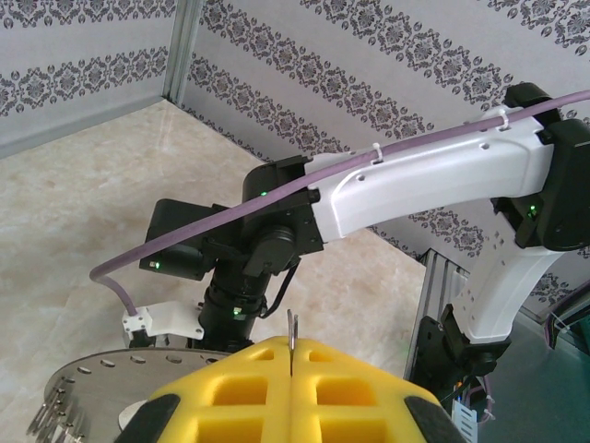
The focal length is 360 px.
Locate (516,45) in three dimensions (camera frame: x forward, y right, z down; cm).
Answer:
(58.9, 37.4, -29.3)

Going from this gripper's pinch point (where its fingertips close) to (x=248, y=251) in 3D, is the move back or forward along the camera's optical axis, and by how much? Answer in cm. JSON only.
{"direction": "forward", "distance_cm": 21.1}

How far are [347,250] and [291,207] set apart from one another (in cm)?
46.5

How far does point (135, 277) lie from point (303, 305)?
257mm

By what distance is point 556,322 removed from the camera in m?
0.76

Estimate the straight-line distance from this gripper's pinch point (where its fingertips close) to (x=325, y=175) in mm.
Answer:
196

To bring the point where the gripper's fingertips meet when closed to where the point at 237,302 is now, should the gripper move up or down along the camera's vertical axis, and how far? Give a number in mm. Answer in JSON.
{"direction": "down", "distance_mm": 40}

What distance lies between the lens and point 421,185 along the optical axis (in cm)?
27.5

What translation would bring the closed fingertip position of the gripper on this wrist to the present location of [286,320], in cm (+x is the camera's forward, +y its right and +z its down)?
(45.6, -0.5, 11.1)

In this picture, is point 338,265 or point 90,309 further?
point 338,265

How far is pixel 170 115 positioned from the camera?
0.81 metres

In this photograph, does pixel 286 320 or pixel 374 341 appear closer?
pixel 286 320

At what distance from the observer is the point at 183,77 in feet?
2.88

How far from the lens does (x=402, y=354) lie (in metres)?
0.59

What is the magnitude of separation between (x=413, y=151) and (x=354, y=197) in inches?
2.20

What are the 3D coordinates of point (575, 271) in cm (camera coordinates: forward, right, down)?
(71.7, 57.4, 9.4)

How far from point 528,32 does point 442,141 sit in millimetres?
471

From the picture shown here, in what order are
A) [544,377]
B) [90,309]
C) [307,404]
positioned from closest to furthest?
[307,404], [90,309], [544,377]

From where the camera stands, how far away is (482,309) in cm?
43.2

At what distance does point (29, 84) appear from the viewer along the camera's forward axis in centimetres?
57.9

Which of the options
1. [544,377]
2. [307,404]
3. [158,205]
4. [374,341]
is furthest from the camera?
[544,377]

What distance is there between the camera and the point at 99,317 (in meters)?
0.45

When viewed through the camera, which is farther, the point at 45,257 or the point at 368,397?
the point at 45,257

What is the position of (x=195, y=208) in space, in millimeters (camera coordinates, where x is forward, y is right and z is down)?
(331, -85, -15)

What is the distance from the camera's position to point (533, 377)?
66.5 cm

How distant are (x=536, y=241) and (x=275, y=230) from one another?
0.790ft

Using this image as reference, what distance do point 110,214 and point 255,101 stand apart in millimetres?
436
